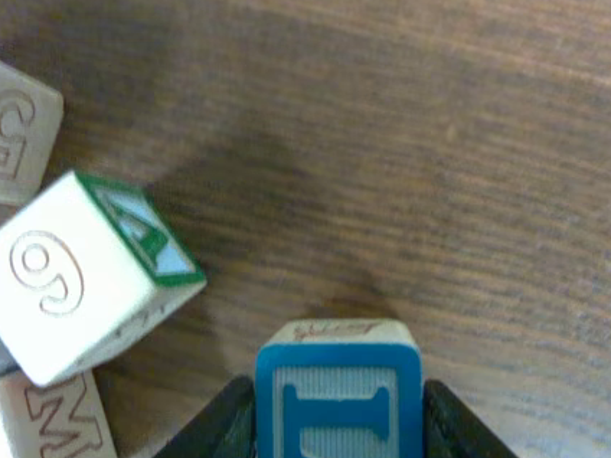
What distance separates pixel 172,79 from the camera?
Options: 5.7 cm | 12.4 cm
12.4 cm
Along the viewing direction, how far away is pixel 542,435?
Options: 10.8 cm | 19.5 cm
10.8 cm
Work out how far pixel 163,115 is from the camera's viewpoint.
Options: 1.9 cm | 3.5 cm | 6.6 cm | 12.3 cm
12.3 cm
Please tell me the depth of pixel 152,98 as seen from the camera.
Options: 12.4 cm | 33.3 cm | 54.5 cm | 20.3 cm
12.4 cm
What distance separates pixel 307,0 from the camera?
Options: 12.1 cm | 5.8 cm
12.1 cm
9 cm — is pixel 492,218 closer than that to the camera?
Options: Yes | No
No
